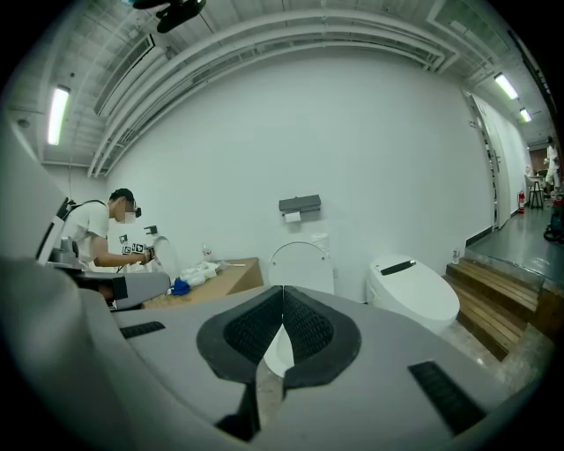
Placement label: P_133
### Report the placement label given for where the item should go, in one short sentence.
The placement label is P_133.

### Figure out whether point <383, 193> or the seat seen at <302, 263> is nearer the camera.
seat seen at <302, 263>

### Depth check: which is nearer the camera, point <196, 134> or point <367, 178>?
point <367, 178>

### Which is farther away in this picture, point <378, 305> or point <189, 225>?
point <189, 225>

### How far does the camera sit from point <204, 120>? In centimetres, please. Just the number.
102.1

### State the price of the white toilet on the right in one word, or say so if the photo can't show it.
Unknown

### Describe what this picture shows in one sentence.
A wide-angle view past a gripper's jaws shows a white-walled room with white toilets, a toilet paper holder on the wall, wooden steps on the right and a person in a cap and white shirt on the left.

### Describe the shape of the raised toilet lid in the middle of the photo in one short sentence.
The raised lid is a rounded oval.

